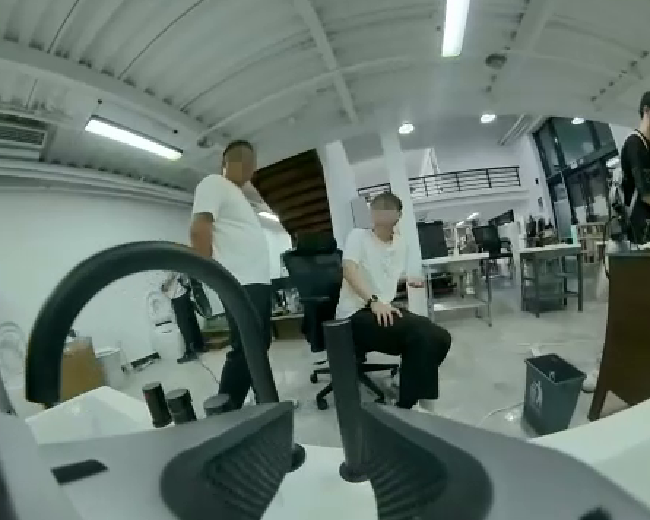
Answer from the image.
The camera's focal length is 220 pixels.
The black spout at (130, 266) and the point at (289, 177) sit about 13.7 feet from each other.
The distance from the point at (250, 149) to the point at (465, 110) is 10.0 feet.
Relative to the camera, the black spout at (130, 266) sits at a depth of 0.4 feet.
